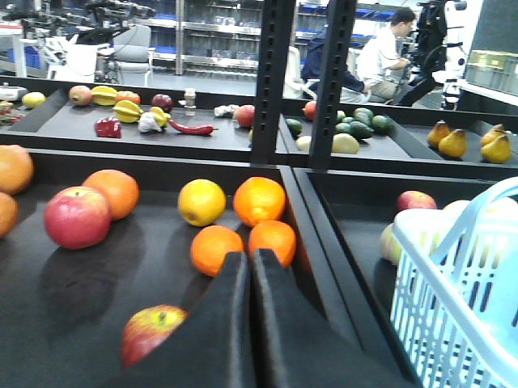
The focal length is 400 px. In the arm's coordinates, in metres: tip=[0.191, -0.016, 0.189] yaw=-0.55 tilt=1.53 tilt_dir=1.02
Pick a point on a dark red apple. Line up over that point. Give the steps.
Dark red apple: at (152, 333)
Where the gripper would land: below the image
Offset right in the image ≈ -0.062 m
Offset up in the image ≈ 0.183 m
Image right, in the arm's axes = (cos(yaw), sin(yaw)) = (cos(-0.55), sin(-0.55)) = (0.853, -0.523)
Image up, in the arm's axes = (-sin(yaw), cos(yaw)) = (0.523, 0.853)
Move = offset right × image right + offset up × image up = -0.062 × (0.853, -0.523) + 0.183 × (0.523, 0.853) = (0.043, 0.189) m
Target = tip + move = (0.191, -0.016) + (0.043, 0.189) = (0.234, 0.173) m
Distance to move = √(0.043² + 0.189²) = 0.194 m
Lined up already (within 0.02 m)? 0.194 ≥ 0.02, so no
